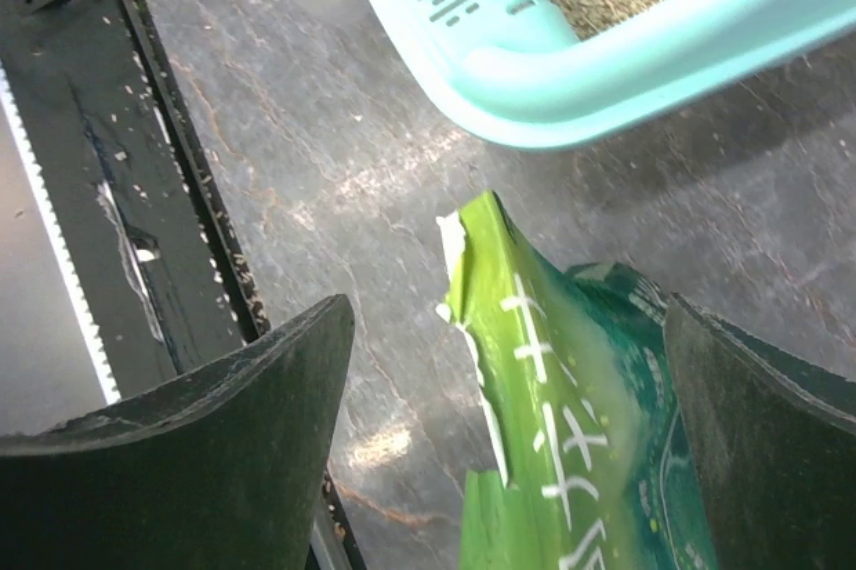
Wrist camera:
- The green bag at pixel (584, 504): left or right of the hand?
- right
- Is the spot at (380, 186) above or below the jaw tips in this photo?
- above
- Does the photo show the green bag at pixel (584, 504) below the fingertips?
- yes
